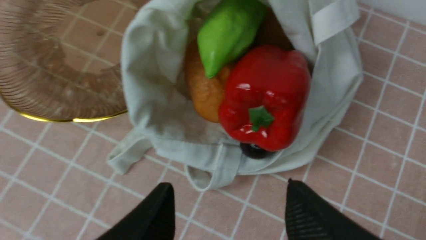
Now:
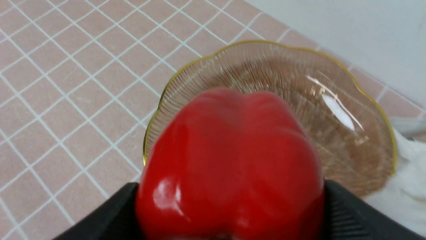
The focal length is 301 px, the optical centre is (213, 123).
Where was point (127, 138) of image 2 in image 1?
out of view
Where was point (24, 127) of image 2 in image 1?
out of view
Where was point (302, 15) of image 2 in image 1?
out of view
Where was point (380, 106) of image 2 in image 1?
out of view
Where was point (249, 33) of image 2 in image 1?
out of view
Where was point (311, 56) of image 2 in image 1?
out of view
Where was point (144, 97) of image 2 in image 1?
out of view
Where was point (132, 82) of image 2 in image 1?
out of view
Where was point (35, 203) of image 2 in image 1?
out of view
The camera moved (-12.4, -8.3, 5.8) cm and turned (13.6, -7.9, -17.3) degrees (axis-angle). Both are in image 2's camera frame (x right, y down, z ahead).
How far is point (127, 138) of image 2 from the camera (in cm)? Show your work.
Match in image 1: out of view, so can't triangulate
Estimated depth ≈ 30.4 cm
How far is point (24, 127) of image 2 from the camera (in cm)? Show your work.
Match in image 1: out of view, so can't triangulate
Estimated depth ≈ 30.6 cm
